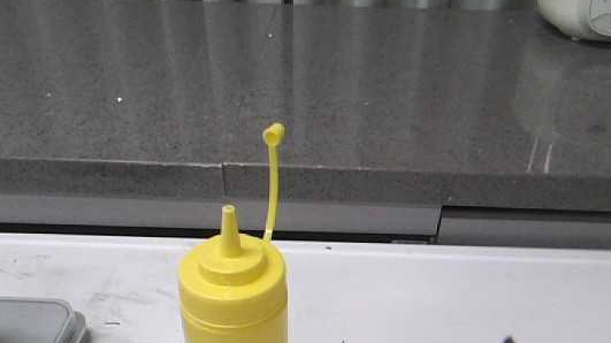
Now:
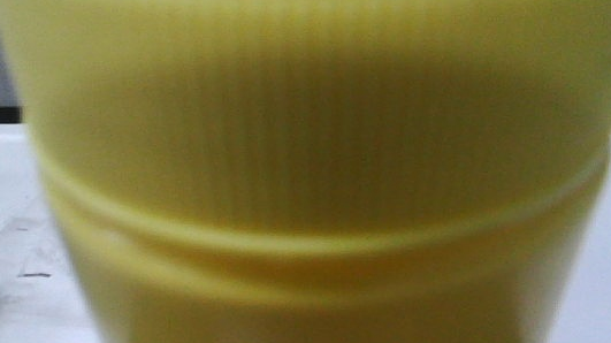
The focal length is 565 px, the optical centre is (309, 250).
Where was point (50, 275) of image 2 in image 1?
[119, 323]
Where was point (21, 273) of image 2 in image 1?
[104, 322]
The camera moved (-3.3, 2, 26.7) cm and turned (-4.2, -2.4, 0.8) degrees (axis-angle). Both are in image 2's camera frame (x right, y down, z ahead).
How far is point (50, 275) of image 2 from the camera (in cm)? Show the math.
Match in image 1: (119, 323)
Lens distortion: small
Corrected for the turn = (119, 323) rotated by (4.2, 2.4, -0.8) degrees = (147, 283)
Disparity in x = 147 - 50 = 97 px
Pixels from centre = 147 - 309 = -162 px
Depth = (focal length · move right - pixels from centre · move ahead) / disparity = (565 · (-3.3) - (-162) · 26.7) / 97 = (-1864.5 - (-4325.4)) / 97 = 2460.9 / 97 = 25.4 cm
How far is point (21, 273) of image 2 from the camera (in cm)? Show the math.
Match in image 1: (104, 322)
Lens distortion: small
Corrected for the turn = (104, 322) rotated by (4.2, 2.4, -0.8) degrees = (132, 282)
Disparity in x = 132 - 21 = 111 px
Pixels from centre = 132 - 309 = -177 px
Depth = (focal length · move right - pixels from centre · move ahead) / disparity = (565 · (-3.3) - (-177) · 26.7) / 111 = (-1864.5 - (-4725.9)) / 111 = 2861.4 / 111 = 25.8 cm
